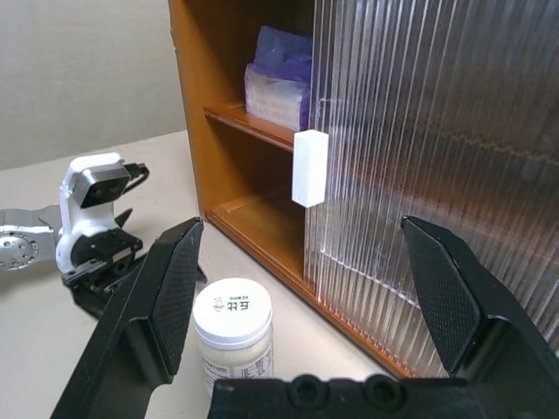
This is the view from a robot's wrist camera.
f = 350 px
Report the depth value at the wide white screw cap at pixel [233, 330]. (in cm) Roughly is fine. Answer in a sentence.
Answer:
From the lens, the wide white screw cap at pixel [233, 330] is about 19 cm away.
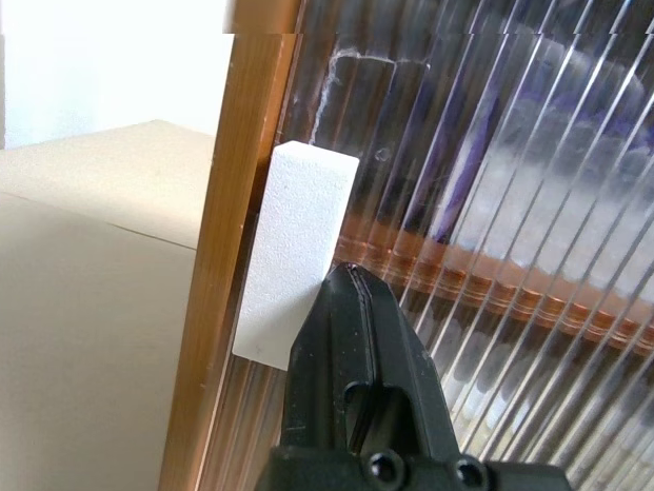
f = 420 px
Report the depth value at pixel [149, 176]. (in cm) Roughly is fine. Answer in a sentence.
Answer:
From the lens, pixel [149, 176] is about 41 cm away.
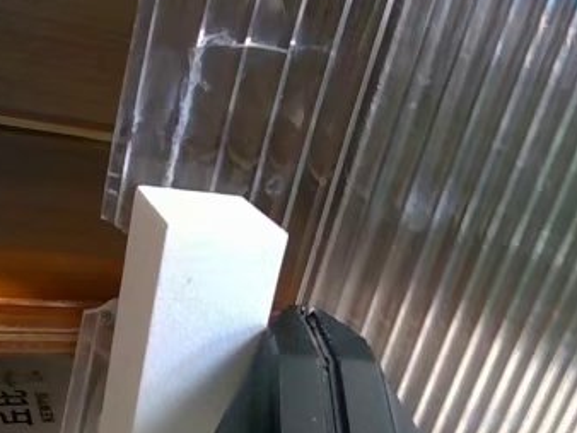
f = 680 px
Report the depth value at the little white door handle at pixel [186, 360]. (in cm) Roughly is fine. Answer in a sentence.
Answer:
From the lens, the little white door handle at pixel [186, 360] is about 9 cm away.
